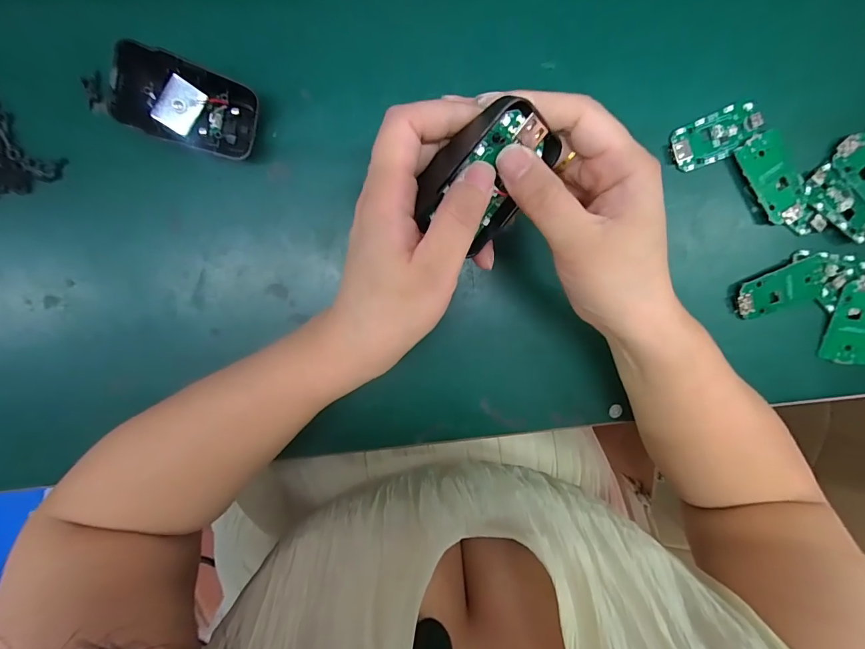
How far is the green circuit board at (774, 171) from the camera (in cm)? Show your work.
Edges: (750, 137), (797, 220)
True size ≈ 6.5 cm
Apparent size = √((797 - 750)² + (220 - 137)²) = 95 px
Focal length ≈ 410 px
Distance from the camera = focal length · true size / apparent size = 410 · 6.5 / 95 = 28.1 cm
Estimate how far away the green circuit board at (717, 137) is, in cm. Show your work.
Edges: (671, 157), (762, 115)
True size ≈ 6.7 cm
Apparent size = √((762 - 671)² + (157 - 115)²) = 100 px
Distance from the camera = focal length · true size / apparent size = 410 · 6.7 / 100 = 27.5 cm
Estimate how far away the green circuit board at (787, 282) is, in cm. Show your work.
Edges: (734, 305), (830, 264)
True size ≈ 7.5 cm
Apparent size = √((830 - 734)² + (305 - 264)²) = 104 px
Distance from the camera = focal length · true size / apparent size = 410 · 7.5 / 104 = 29.6 cm
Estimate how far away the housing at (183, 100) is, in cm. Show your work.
Edges: (112, 79), (257, 123)
True size ≈ 8.7 cm
Apparent size = √((257 - 112)² + (123 - 79)²) = 152 px
Distance from the camera = focal length · true size / apparent size = 410 · 8.7 / 152 = 23.5 cm
